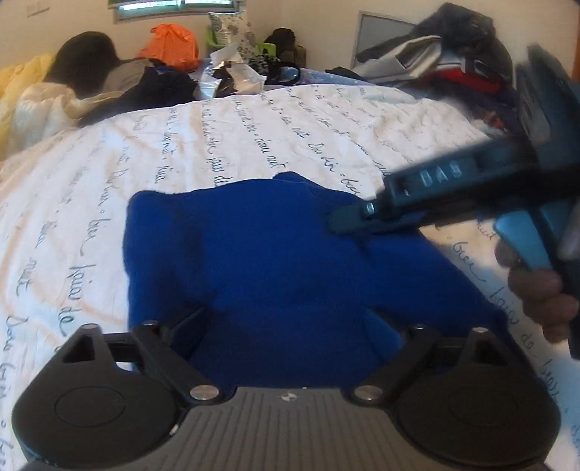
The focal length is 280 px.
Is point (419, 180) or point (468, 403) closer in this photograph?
point (468, 403)

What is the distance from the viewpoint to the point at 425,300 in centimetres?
14.6

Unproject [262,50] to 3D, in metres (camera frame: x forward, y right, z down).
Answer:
(2.079, -0.239, -1.652)

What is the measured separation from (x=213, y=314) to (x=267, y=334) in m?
0.032

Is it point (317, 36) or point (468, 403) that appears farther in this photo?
point (317, 36)

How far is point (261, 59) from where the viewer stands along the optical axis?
80.0 centimetres

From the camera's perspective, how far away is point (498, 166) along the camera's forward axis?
3.79 inches

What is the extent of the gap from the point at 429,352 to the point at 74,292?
8.77 inches

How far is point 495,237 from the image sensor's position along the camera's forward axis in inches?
9.71

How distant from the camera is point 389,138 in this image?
0.419 m

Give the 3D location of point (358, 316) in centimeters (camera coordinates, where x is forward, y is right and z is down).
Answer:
(14.3, 3.7, 4.3)

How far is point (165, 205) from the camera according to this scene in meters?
0.205

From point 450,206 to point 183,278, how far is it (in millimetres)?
156

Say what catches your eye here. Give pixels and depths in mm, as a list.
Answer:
- blue garment (276, 257): 170 mm

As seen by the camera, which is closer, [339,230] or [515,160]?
[515,160]

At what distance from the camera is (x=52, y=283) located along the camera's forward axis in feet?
0.529

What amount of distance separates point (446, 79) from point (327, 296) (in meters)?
1.702

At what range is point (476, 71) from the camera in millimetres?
1104
